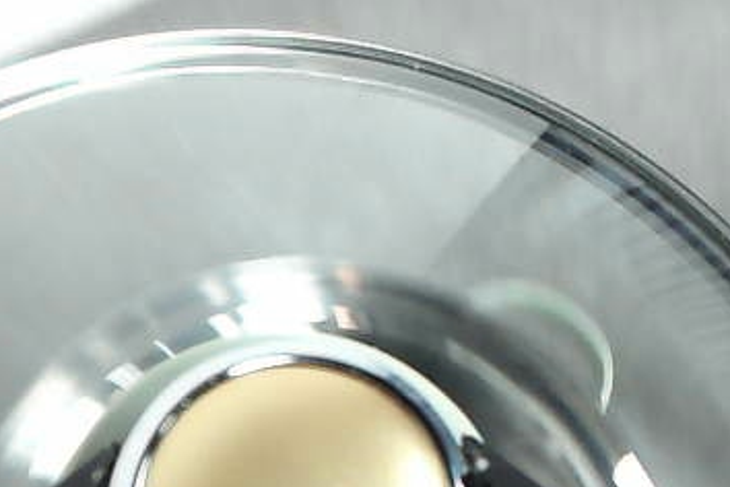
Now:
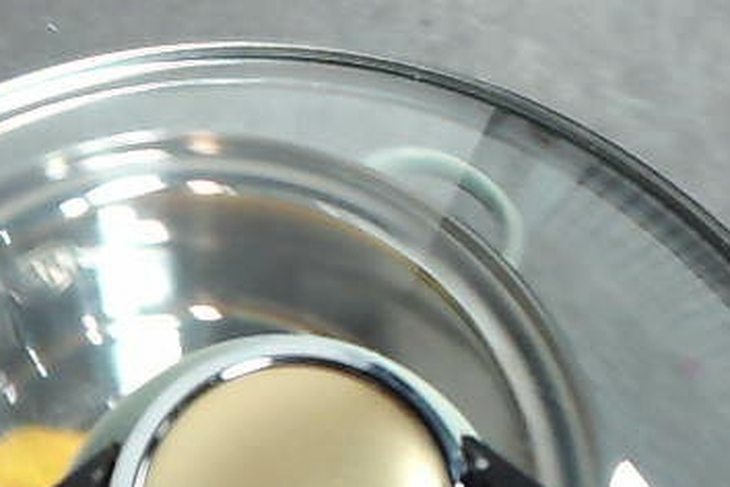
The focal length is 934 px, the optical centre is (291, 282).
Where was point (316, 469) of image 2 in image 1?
moved
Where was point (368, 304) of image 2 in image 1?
hidden
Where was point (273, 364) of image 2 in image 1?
moved
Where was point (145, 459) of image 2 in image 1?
moved
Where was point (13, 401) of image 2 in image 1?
out of view
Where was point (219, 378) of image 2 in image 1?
moved
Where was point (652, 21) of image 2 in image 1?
out of view
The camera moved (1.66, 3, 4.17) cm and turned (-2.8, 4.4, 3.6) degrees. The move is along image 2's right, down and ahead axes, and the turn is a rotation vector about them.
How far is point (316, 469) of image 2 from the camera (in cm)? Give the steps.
Match in image 1: it moved, so can't triangulate
Estimated depth: about 10.9 cm
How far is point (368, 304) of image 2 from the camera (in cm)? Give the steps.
Match in image 1: hidden, so can't triangulate
Estimated depth: about 21.4 cm
